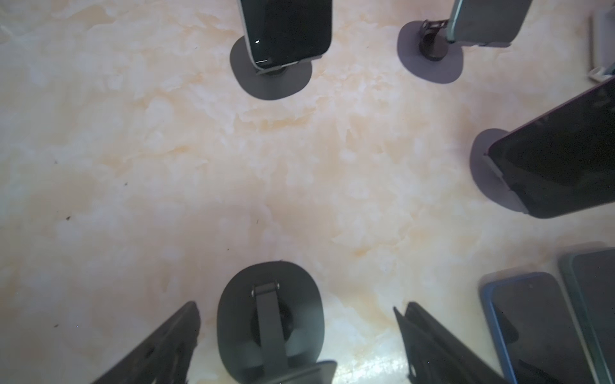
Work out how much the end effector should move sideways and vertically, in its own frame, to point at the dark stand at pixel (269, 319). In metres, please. The alignment correction needed for the dark stand at pixel (269, 319) in the gripper frame is 0.019 meters left and 0.054 meters down.
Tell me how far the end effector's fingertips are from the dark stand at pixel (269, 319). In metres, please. Right now, the dark stand at pixel (269, 319) is 0.067 meters from the gripper tips.
